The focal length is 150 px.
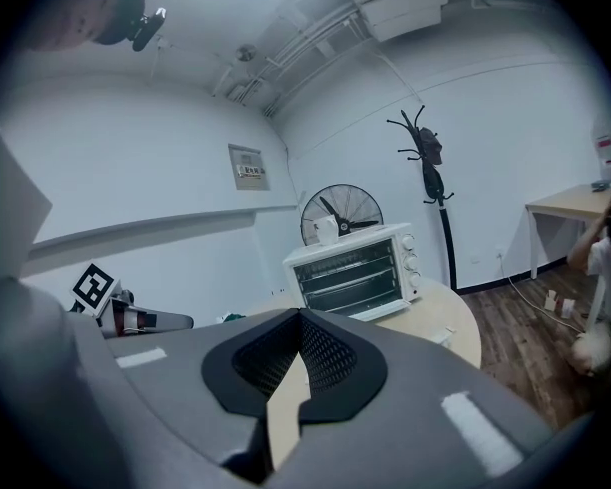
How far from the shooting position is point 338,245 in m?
0.444

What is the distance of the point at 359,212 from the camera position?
131.5cm

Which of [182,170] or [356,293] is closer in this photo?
[356,293]

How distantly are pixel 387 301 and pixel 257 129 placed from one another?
229.0 centimetres

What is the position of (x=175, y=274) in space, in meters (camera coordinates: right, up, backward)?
(-0.991, -0.243, -0.934)

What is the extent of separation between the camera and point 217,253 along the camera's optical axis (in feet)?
4.033

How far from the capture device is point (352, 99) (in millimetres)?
1298

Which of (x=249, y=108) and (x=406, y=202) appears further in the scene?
(x=249, y=108)

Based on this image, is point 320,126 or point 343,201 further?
point 320,126

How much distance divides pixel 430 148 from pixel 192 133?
6.390 ft

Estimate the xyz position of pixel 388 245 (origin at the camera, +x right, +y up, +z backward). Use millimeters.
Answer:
(268, -5, -455)

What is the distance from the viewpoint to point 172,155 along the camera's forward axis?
0.863 meters

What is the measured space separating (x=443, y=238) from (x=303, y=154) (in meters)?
1.902

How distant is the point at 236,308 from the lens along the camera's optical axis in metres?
1.267

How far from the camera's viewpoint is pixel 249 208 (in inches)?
55.15

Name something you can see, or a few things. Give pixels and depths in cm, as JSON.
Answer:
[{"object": "oven", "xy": [357, 269], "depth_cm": 47.1}, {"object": "coat stand", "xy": [432, 154], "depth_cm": 74.4}]

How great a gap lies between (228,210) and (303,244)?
1025 mm

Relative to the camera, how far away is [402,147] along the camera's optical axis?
1188 mm
